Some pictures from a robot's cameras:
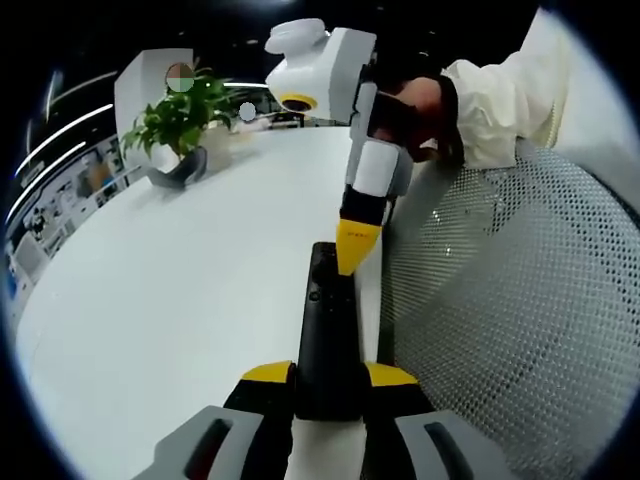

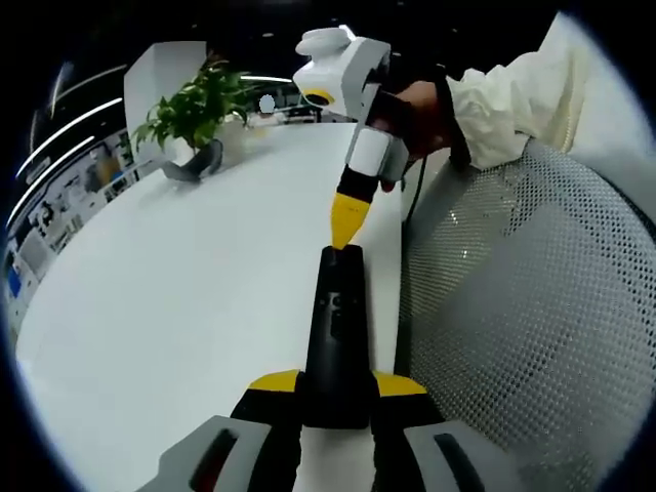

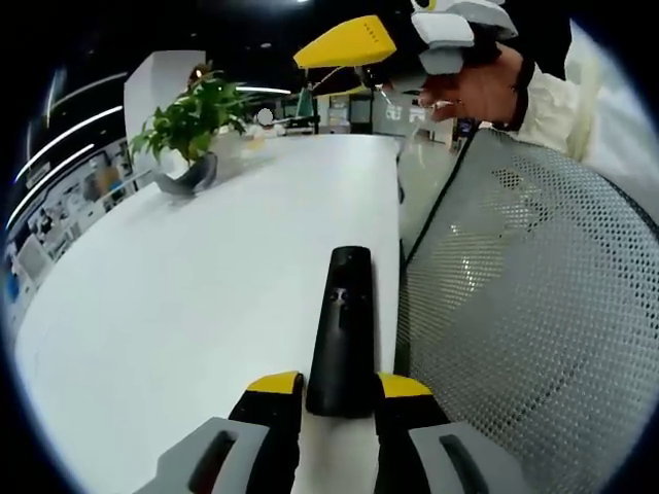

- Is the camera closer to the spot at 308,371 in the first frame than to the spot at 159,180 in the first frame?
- yes
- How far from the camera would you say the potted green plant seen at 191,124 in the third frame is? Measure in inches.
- about 14.1 inches
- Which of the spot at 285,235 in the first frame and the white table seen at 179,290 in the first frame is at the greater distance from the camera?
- the spot at 285,235 in the first frame
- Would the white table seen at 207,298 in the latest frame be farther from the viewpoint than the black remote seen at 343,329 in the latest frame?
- yes
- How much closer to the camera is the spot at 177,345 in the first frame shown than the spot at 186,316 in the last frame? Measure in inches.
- 1.2 inches
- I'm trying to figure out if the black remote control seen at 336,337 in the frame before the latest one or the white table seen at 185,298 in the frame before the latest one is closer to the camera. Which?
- the black remote control
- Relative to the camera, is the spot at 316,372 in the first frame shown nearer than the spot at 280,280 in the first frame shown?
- yes
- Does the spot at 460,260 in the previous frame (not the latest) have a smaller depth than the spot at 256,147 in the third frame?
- yes
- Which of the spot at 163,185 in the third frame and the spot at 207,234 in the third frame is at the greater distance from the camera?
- the spot at 163,185 in the third frame
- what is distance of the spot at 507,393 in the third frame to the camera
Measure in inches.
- about 3.0 inches
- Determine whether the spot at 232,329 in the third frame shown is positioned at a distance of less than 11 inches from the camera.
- yes
